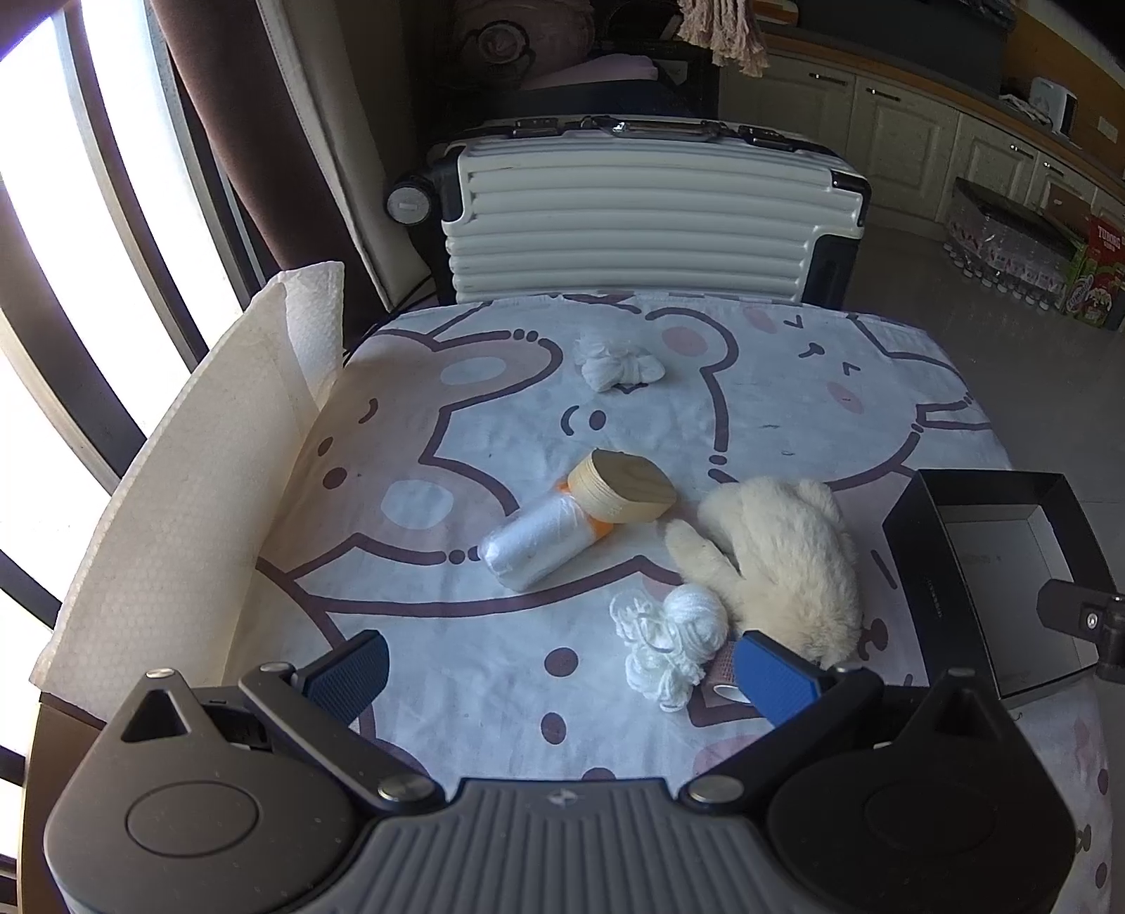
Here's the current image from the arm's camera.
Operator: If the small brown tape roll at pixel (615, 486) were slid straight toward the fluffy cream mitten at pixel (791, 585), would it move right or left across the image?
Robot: right
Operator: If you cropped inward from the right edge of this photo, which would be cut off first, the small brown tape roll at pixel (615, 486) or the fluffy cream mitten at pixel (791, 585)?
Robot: the fluffy cream mitten
